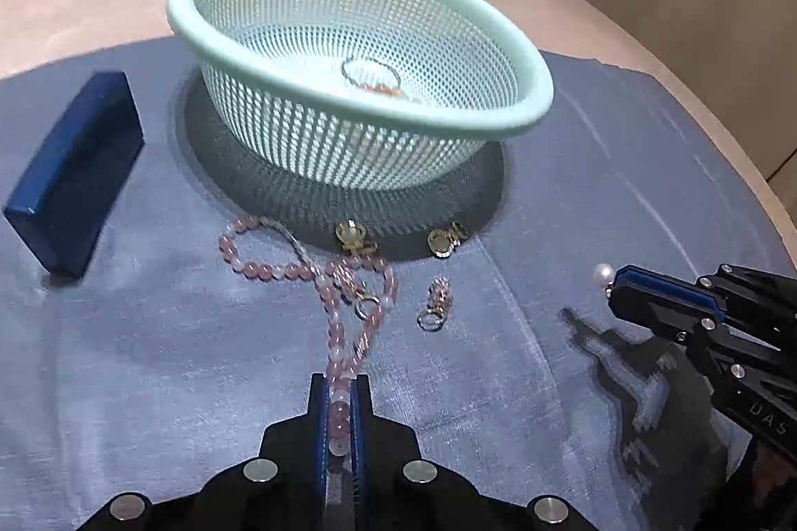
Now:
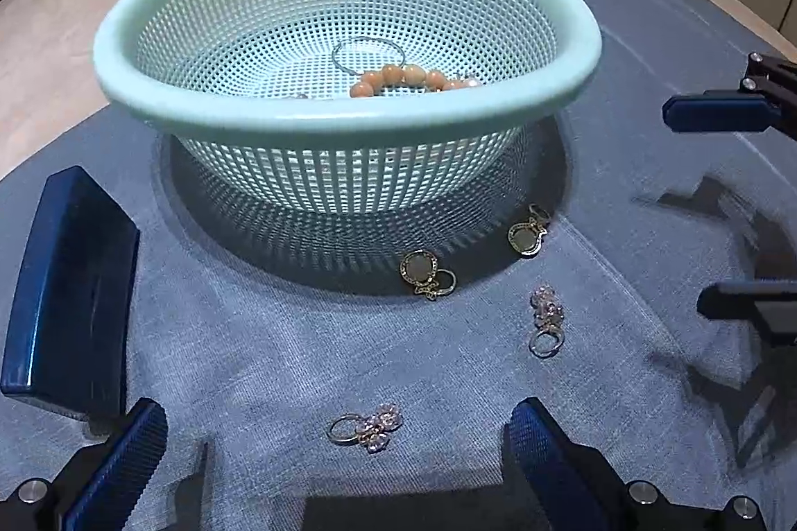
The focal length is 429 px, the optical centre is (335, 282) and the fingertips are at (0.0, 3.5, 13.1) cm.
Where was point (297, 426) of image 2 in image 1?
[217, 318]
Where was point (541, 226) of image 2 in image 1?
[456, 238]
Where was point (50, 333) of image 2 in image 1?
[61, 184]
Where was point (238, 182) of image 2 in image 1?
[238, 124]
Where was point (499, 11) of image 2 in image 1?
[487, 70]
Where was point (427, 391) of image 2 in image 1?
[324, 324]
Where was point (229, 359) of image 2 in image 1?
[183, 256]
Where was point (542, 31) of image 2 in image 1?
[510, 93]
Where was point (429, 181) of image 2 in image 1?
[378, 170]
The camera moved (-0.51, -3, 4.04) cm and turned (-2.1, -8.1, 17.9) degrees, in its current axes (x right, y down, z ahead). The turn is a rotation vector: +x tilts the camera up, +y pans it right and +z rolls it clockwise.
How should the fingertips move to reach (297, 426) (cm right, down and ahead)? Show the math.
In image 1: (217, 318)
Lens distortion: small
With the camera's turn undone = (217, 318) rotated by (2.1, 8.1, -17.9) degrees = (293, 326)
Shift in y = 326 - 426 = -100 px
Pixels from centre = 326 - 282 = 44 px
Depth = (focal length × move down - pixels from centre × move ahead) / shift = (429 × (-3) - 44 × 4.04) / (-100) = (-1287 - 177.76) / (-100) = -1464.76 / (-100) = 14.6 cm
Right of the camera ≈ -1.4 cm
Down from the camera ≈ 5.1 cm
From the fingertips = (right, down, depth) - fingertips = (-1.4, 5.1, 14.6) - (0.0, 3.5, 13.1) = (-1.4, 1.6, 1.5) cm
Would the fingertips close on that exact spot? no
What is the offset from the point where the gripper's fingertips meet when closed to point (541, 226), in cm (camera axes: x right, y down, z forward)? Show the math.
In image 1: (456, 238)
Lens distortion: noticeable, but triangulation still works here
With the camera's turn undone = (456, 238) rotated by (2.1, 8.1, -17.9) degrees = (501, 173)
Shift in y = 173 - 226 = -53 px
Pixels from centre = 173 - 282 = -109 px
Depth = (focal length × move down - pixels from centre × move ahead) / shift = (429 × (-3) - (-109) × 4.04) / (-53) = (-1287 - (-440.36)) / (-53) = -846.64 / (-53) = 16.0 cm
Right of the camera ≈ 8.4 cm
Down from the camera ≈ -2.3 cm
From the fingertips = (right, down, depth) - fingertips = (8.4, -2.3, 16.0) - (0.0, 3.5, 13.1) = (8.4, -5.8, 2.9) cm
Would the fingertips close on that exact spot? no
